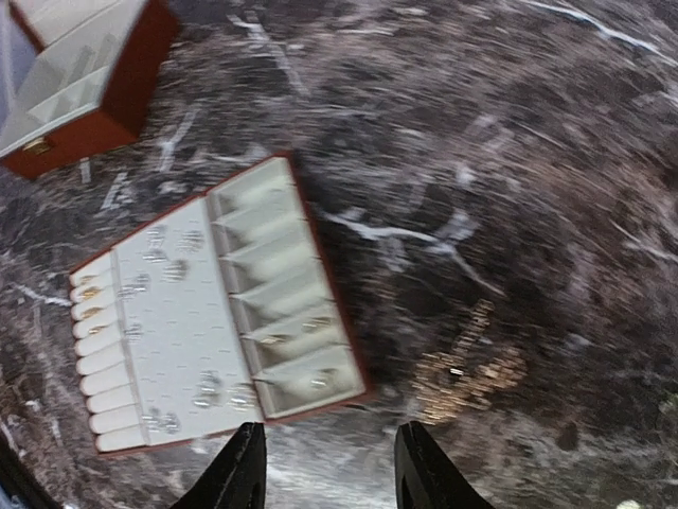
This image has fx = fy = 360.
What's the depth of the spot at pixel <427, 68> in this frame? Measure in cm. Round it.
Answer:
About 24 cm.
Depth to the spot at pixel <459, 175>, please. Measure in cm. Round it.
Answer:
21 cm from the camera.
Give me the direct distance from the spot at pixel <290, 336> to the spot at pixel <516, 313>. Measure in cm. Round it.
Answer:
Best guess: 13 cm.
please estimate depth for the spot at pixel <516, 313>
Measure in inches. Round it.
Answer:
Its depth is about 7 in.
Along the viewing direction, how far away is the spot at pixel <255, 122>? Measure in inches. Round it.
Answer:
I'd say 10 in.
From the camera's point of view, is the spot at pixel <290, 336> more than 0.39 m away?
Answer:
no
